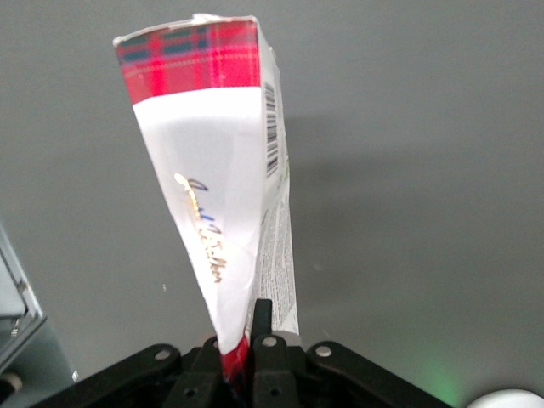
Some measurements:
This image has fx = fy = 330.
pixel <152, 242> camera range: 17.0in.
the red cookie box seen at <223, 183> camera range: 3.9in.
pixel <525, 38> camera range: 13.7in.
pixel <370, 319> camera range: 18.9in.
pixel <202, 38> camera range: 3.5in.
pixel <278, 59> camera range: 13.9in.
